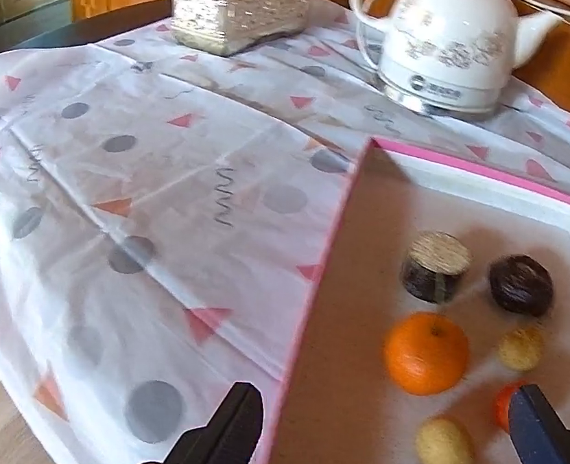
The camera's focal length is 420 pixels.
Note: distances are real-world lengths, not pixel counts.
the point at (392, 5) → the point at (556, 256) length ... 46.2cm
sensor-to-point at (88, 320) distance ... 21.5cm
the point at (556, 256) range from camera ... 26.6cm
the point at (362, 429) camera distance ... 17.3cm
point-to-point distance the point at (477, 93)–the point at (88, 320) ... 41.5cm
the point at (189, 47) camera range ... 53.1cm
distance camera to the point at (392, 5) ... 55.1cm
